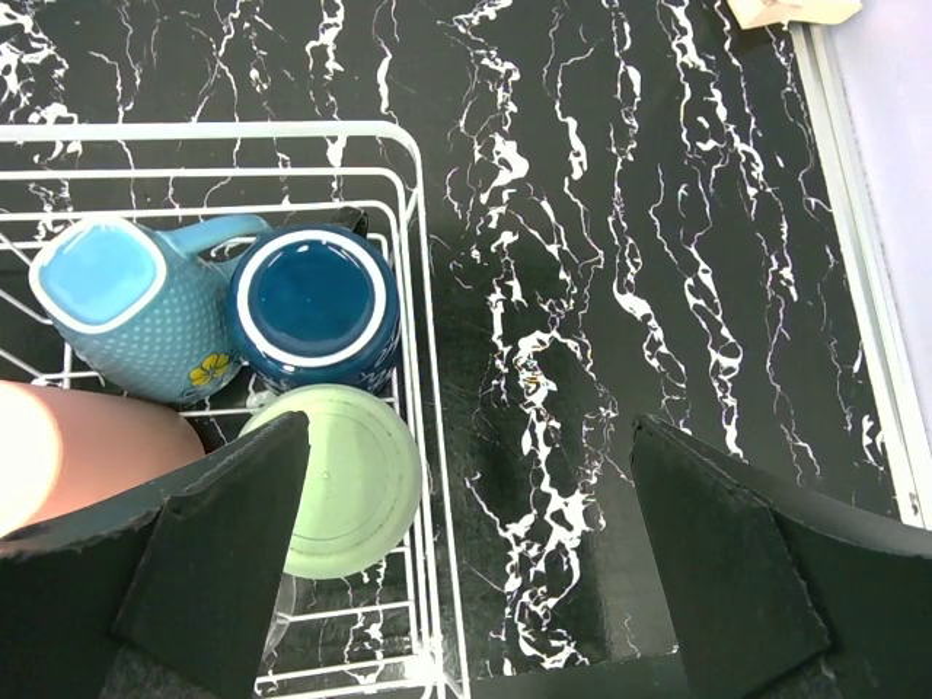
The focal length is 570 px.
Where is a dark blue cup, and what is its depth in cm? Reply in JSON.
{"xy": [312, 299], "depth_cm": 27.8}
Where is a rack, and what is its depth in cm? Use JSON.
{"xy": [370, 632], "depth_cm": 34.2}
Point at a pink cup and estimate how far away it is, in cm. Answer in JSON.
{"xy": [76, 447], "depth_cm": 21.3}
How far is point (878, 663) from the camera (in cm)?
6.1
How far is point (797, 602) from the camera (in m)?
0.073
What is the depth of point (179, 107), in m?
0.398
